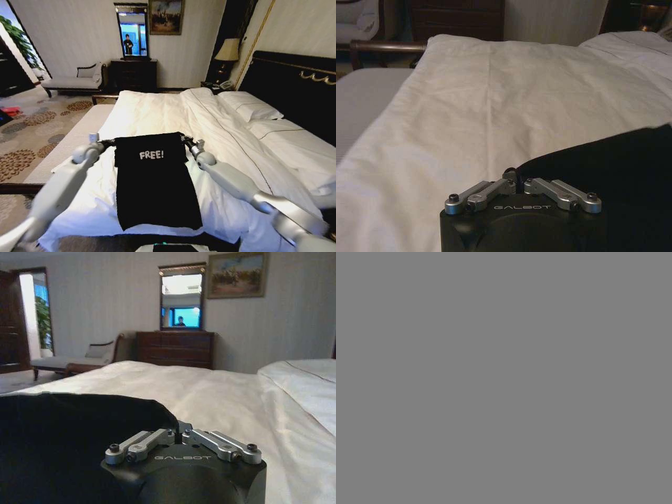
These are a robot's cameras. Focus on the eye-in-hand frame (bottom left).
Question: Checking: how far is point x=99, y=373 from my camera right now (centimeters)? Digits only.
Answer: 111.3

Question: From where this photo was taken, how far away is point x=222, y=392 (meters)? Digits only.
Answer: 0.740

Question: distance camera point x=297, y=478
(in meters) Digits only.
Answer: 0.329

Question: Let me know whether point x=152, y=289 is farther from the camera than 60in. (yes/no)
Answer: yes

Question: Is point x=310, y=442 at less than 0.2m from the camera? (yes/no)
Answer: no

